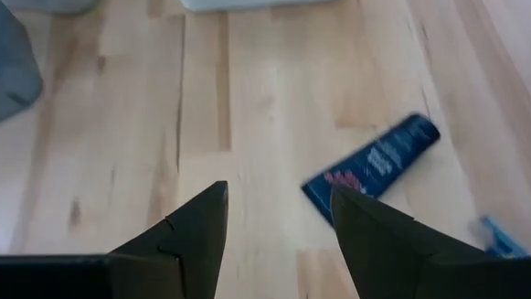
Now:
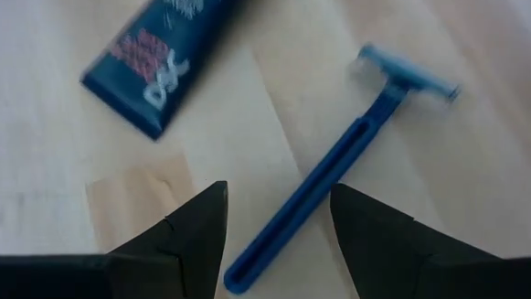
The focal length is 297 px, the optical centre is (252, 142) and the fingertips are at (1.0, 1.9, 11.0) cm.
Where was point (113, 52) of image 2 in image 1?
[326, 176]
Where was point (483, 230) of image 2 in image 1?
out of view
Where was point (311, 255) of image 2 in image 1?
out of view
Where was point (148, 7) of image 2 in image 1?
[353, 155]
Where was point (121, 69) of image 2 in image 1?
[329, 188]
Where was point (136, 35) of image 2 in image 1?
[344, 171]
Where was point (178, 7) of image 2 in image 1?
[375, 166]
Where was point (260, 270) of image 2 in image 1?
out of view
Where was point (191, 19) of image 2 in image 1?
[382, 175]
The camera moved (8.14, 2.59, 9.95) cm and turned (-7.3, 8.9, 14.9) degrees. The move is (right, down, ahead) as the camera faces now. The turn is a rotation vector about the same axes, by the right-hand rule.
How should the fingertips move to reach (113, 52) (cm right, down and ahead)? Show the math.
Same point in image 1: (326, 176)
Lens distortion: small
Without the rotation = (326, 176) rotated by (7.3, -8.9, -14.9) degrees = (280, 124)
Disparity in x = 280 - 113 = 167 px
Pixels from centre = 280 - 252 = 28 px
Depth = (focal length * move right - pixels from centre * move ahead) / disparity = (297 * 8.14 - 28 * 9.95) / 167 = (2417.58 - 278.6) / 167 = 2138.98 / 167 = 12.8 cm
Right of the camera = (x - centre x) * depth / focal length = (113 - 252) * 12.8 / 297 = -6.0 cm
Down from the camera = (y - centre y) * depth / focal length = (52 - 142) * 12.8 / 297 = -3.9 cm
Offset = (right, down, depth) - fingertips = (-6.0, -3.9, 12.8) - (1.0, 1.9, 11.0) = (-7.0, -5.8, 1.8) cm
Is that point where the fingertips would close? no
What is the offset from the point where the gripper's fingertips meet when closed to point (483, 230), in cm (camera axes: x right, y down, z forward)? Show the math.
Same point in image 1: out of view, so can't triangulate
Depth by eye: about 11.5 cm
Right of the camera = (x - centre x) * depth / focal length = (483 - 252) * 11.5 / 297 = 8.9 cm
Down from the camera = (y - centre y) * depth / focal length = (230 - 142) * 11.5 / 297 = 3.4 cm
Offset = (right, down, depth) - fingertips = (8.9, 3.4, 11.5) - (1.0, 1.9, 11.0) = (7.9, 1.5, 0.5) cm
Is that point where the fingertips would close? no
